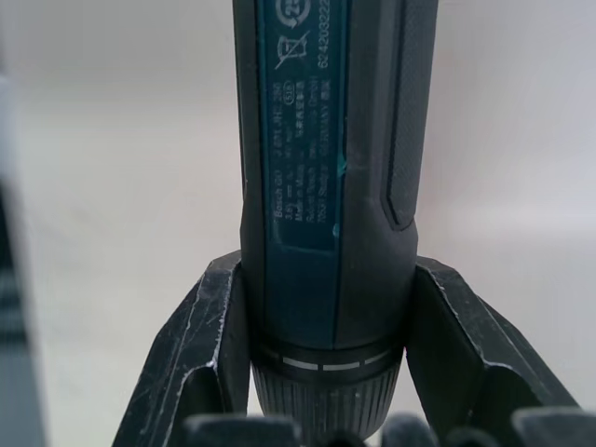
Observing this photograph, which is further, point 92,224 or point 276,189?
point 92,224

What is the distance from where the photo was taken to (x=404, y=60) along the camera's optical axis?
0.199 ft

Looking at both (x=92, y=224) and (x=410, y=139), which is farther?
(x=92, y=224)

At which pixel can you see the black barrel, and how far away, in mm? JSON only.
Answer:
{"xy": [335, 186], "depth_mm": 62}

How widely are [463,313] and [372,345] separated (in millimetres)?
19

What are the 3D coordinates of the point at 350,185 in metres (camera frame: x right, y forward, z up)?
(0.008, 0.062, 0.006)

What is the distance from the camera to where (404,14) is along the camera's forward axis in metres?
0.058

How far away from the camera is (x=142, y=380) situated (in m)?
0.058

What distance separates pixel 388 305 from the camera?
73 mm

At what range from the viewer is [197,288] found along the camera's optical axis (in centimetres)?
7.1

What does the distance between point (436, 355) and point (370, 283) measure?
0.020 metres

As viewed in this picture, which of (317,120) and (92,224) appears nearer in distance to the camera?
(317,120)

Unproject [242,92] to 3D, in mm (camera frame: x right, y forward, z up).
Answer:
(-10, 64, 22)

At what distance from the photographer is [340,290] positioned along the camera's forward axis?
2.66 inches

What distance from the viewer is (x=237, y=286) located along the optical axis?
0.074 meters

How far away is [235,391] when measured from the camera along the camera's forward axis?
6.5 cm
